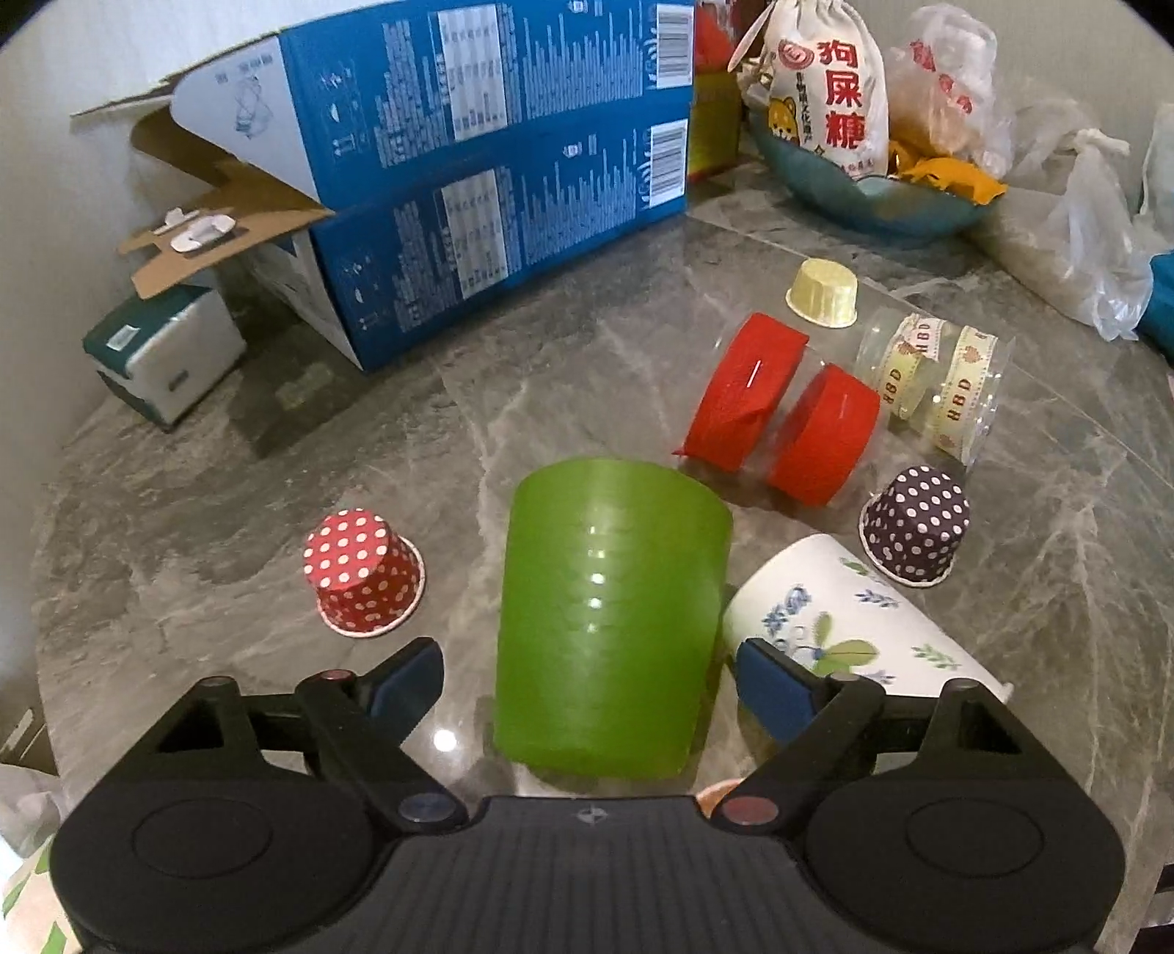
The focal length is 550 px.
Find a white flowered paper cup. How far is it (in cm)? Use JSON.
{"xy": [837, 631], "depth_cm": 13.7}
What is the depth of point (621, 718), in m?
0.13
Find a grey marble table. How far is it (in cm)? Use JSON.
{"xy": [551, 381], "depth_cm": 28.7}
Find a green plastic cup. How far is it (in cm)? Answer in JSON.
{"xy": [613, 616], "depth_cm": 14.1}
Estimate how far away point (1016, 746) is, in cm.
6.4
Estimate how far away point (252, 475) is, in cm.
26.2
